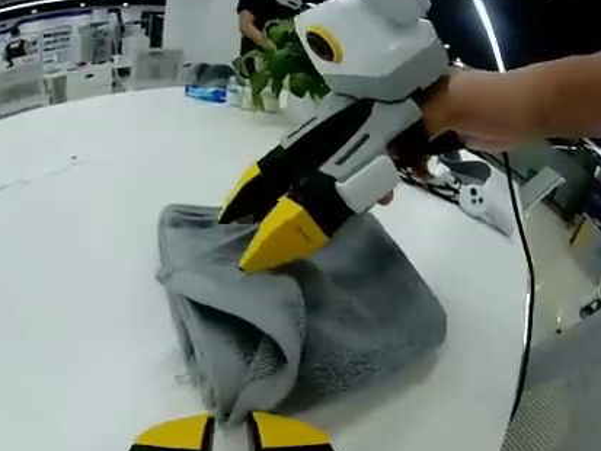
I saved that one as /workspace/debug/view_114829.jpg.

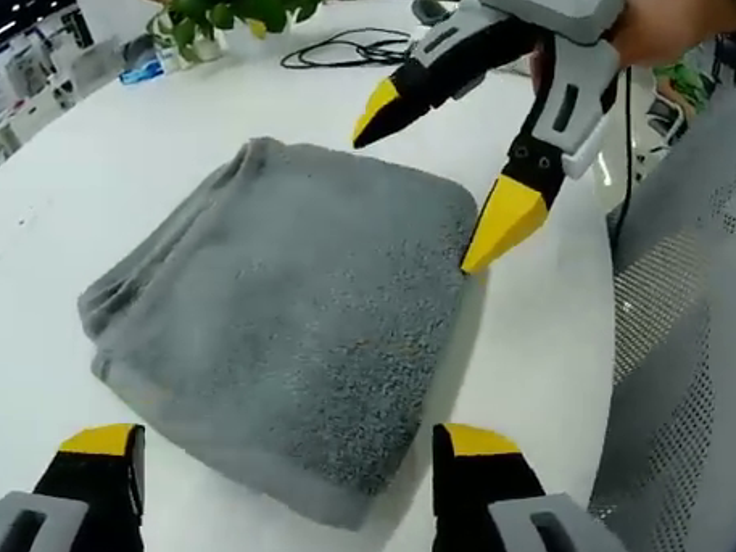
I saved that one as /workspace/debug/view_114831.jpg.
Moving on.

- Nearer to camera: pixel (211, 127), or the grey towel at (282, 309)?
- the grey towel at (282, 309)
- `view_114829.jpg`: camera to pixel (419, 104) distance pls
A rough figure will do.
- 16 cm
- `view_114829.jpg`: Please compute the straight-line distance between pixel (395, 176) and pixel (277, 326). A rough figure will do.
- 10 cm
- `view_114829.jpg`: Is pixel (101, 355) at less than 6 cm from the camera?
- no
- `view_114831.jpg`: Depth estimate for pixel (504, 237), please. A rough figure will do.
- 13 cm
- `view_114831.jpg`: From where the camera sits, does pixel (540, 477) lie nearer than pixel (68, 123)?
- yes
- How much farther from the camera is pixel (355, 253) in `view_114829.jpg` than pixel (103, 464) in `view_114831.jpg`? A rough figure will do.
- 16 cm
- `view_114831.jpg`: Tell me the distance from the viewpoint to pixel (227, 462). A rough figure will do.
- 10 cm
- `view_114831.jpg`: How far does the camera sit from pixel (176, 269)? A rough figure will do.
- 16 cm
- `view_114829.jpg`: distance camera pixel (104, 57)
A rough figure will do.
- 238 cm
